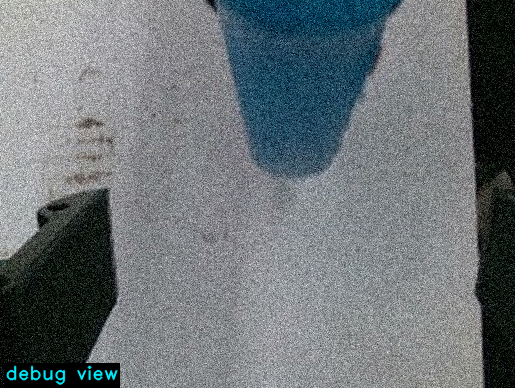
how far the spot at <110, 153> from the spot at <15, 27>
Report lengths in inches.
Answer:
About 4.2 inches
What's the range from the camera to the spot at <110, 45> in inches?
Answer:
About 12.9 inches
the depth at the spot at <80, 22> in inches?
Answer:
About 13.0 inches
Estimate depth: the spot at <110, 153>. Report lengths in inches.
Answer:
About 12.5 inches
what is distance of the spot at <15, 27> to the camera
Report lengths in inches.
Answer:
About 13.0 inches
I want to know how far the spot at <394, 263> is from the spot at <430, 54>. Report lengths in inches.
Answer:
About 5.2 inches
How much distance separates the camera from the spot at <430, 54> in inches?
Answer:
About 12.7 inches
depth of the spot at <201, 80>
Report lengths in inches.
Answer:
About 12.7 inches
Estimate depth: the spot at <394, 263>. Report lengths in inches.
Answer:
About 12.0 inches
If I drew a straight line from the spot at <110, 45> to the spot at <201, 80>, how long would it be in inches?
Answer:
About 2.5 inches
